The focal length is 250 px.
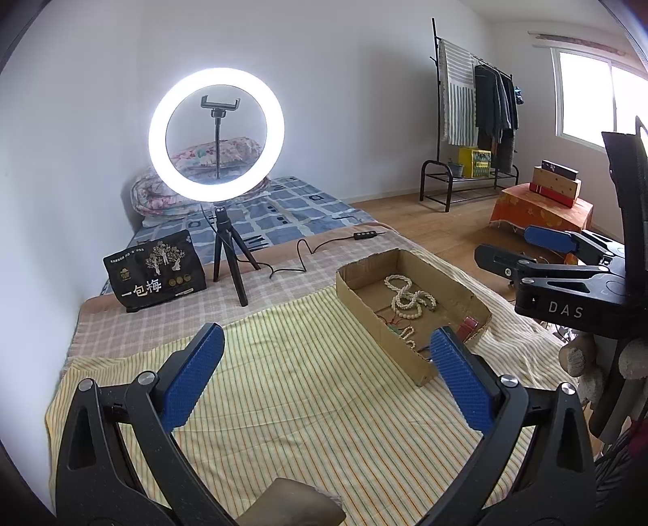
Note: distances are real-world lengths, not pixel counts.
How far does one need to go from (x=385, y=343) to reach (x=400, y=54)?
2292 millimetres

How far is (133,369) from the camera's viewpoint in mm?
315

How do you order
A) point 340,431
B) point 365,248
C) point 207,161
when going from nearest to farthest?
1. point 340,431
2. point 365,248
3. point 207,161

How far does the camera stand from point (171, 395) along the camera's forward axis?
0.06m

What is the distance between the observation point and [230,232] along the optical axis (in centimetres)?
49.9

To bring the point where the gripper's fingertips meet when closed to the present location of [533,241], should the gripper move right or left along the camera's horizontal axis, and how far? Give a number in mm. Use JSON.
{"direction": "right", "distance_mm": 199}

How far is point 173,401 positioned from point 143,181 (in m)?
1.21

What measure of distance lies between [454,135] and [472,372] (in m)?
2.17

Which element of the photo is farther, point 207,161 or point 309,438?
point 207,161

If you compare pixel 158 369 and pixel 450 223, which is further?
pixel 450 223

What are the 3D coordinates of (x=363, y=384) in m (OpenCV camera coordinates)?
(0.055, 0.184, 0.320)

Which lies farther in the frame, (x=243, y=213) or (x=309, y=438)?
(x=243, y=213)

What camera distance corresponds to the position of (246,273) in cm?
59.3

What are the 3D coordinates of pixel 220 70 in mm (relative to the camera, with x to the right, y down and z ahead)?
(-181, -322, 316)

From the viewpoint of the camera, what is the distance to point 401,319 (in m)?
0.42

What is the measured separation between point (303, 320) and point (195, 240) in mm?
598

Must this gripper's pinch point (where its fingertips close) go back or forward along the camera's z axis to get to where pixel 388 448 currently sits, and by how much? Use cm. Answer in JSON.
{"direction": "forward", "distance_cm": 9.9}

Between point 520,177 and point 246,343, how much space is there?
10.903ft

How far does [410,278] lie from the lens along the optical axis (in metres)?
0.51

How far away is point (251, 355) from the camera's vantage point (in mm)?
373

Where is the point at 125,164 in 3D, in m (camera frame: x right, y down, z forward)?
(-1.050, -0.482, 0.935)

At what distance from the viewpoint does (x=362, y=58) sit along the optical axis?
1.48 metres

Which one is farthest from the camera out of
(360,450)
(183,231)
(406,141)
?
(406,141)

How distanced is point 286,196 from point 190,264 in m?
0.82

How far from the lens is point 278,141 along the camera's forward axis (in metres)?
0.43

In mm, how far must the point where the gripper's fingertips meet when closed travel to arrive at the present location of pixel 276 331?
318

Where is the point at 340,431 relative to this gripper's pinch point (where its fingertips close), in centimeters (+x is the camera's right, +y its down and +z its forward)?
(2.0, 18.7, 12.6)
